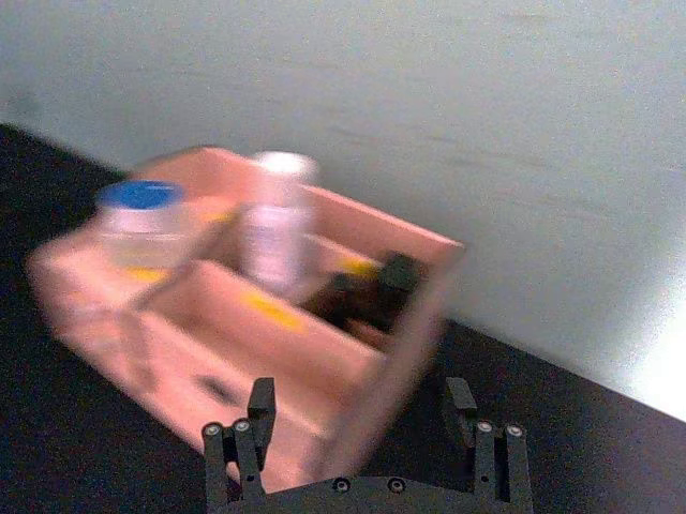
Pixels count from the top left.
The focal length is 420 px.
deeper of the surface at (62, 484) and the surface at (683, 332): The surface at (683, 332)
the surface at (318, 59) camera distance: 40.3 cm
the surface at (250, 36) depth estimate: 42.7 cm
